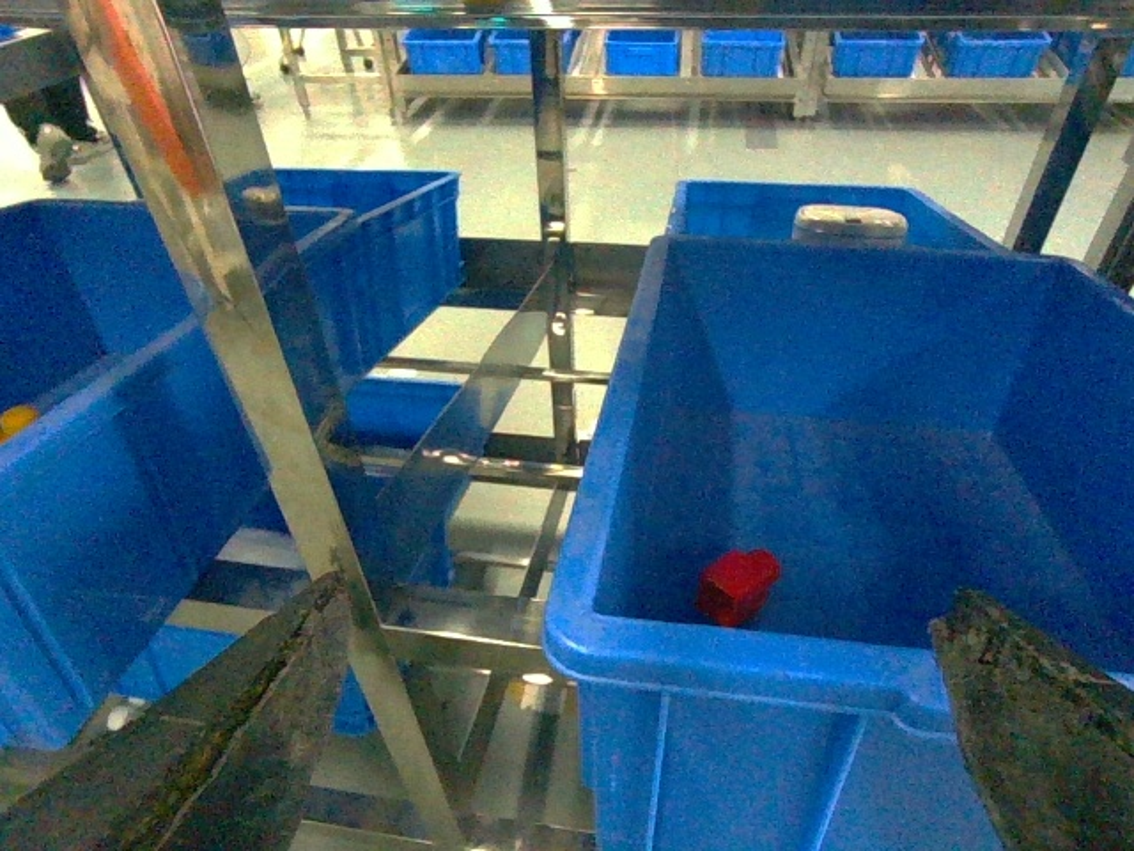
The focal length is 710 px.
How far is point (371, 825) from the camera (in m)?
0.777
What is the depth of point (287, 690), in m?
0.080
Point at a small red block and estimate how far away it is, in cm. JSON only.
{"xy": [737, 580], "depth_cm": 45.6}
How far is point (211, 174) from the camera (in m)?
0.284
